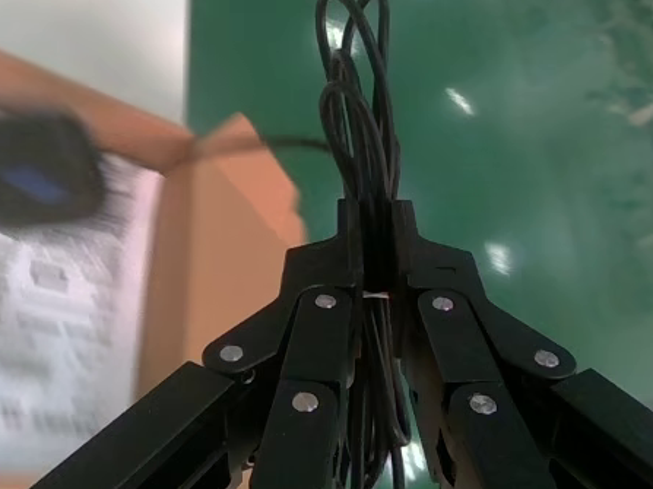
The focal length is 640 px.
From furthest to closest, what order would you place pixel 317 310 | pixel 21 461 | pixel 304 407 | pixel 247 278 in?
pixel 247 278
pixel 21 461
pixel 317 310
pixel 304 407

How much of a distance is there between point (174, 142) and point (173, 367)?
0.525 ft

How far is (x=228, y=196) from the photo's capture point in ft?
1.519

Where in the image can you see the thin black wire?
[358,86]

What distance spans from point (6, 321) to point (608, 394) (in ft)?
1.161

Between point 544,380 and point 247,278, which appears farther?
point 247,278

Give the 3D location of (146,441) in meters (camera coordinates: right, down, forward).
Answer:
(-0.023, 0.025, 0.084)

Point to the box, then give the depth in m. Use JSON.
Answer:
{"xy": [214, 263], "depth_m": 0.424}

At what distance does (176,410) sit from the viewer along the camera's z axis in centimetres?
8.9

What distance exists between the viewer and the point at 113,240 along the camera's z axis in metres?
0.422

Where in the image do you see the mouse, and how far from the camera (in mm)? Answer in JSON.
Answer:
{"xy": [25, 175], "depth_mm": 404}

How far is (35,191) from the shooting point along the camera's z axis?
1.324ft

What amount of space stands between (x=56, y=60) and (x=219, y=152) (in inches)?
5.18

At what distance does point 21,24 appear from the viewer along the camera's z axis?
443 millimetres

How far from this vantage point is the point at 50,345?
1.232 feet

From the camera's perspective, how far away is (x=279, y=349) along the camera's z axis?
0.344ft

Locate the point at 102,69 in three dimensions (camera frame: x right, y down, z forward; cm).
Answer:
(-16.7, -13.2, 47.3)

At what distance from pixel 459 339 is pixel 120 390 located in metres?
0.329

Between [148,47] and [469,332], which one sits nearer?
[469,332]

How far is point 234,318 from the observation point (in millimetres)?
427
